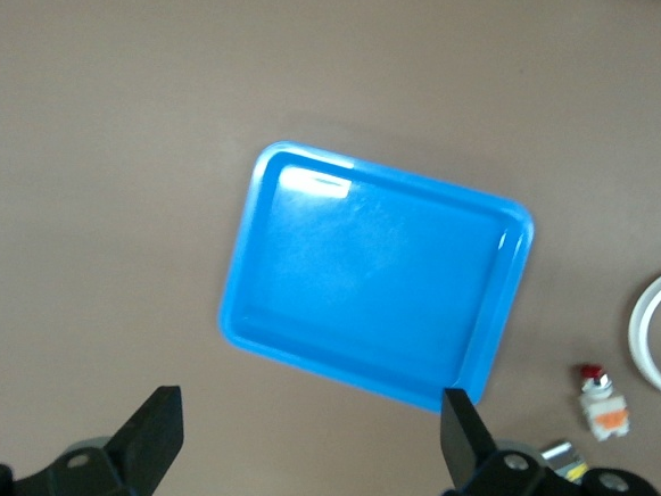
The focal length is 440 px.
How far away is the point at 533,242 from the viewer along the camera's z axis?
0.518 m

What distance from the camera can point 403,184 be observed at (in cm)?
51.0

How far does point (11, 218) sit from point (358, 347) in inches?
20.18

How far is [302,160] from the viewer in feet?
1.752

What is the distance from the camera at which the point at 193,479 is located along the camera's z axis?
613mm

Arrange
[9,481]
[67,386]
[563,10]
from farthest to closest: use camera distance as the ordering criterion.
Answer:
[67,386] > [563,10] > [9,481]

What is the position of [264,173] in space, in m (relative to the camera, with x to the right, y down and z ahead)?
(-0.079, -0.090, 0.532)

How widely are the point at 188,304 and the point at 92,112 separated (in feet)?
0.936

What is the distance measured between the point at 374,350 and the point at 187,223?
0.965 feet

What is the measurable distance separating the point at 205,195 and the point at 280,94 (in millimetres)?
160

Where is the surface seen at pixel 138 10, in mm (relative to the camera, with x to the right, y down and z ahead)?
(-247, -305, 565)

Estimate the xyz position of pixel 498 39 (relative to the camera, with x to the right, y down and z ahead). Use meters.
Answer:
(0.195, -0.242, 0.503)

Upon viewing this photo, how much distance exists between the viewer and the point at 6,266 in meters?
0.627

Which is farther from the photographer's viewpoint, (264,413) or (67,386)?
(67,386)

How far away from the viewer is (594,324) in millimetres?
516

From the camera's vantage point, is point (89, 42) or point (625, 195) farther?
point (89, 42)

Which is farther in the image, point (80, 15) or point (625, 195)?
point (80, 15)

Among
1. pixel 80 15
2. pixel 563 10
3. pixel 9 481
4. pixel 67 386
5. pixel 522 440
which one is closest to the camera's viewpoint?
pixel 9 481

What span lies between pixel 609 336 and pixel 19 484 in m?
0.578

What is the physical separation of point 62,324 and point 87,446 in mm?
603

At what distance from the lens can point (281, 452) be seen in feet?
1.936

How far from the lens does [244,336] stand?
559 mm

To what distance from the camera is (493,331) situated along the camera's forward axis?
50.6 cm
